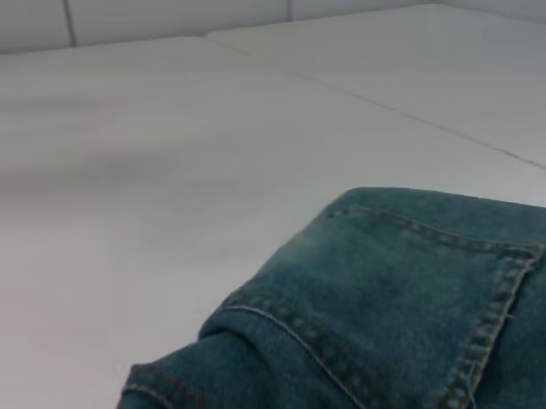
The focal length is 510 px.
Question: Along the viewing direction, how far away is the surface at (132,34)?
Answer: 81.4 cm

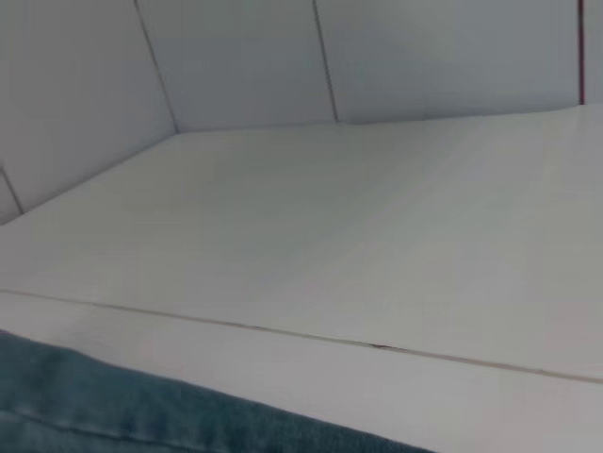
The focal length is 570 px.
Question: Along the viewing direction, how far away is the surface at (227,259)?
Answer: 63.3 cm

